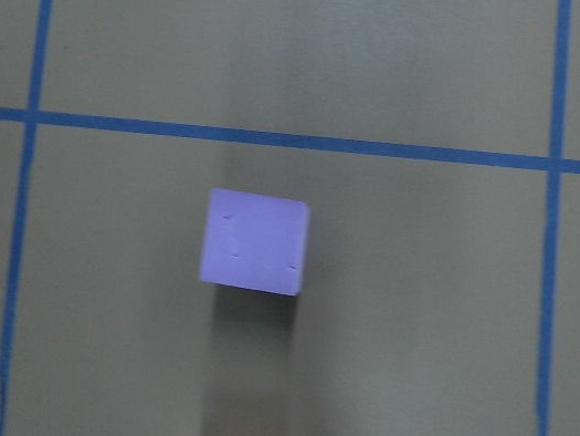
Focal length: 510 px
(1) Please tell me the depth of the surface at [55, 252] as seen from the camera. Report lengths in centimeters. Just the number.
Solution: 40.5
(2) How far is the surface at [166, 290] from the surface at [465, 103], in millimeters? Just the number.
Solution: 271
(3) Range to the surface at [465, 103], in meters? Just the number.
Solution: 0.387
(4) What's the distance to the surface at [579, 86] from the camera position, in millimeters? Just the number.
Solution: 381
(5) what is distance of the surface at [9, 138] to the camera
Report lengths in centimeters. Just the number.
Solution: 41.5
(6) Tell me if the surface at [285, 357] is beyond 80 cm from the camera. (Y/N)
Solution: N.
